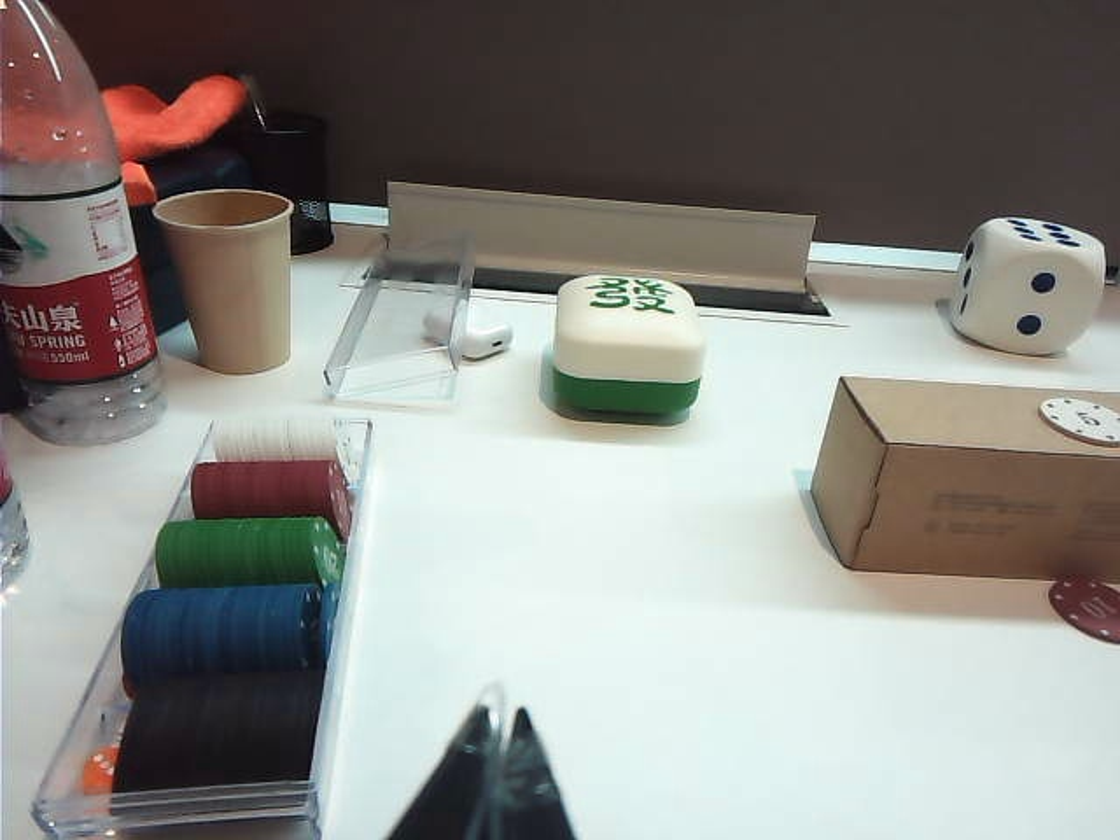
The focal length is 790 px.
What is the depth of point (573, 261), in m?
0.700
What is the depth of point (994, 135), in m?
0.681
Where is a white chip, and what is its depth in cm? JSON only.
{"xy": [1078, 420], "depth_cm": 35.4}
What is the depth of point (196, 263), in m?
0.438
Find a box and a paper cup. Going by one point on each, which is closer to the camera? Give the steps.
Box: at (980, 483), depth ≈ 34.0 cm
Paper cup: at (230, 275), depth ≈ 44.4 cm
Compare the depths: 34.0 < 44.4
Closer: box
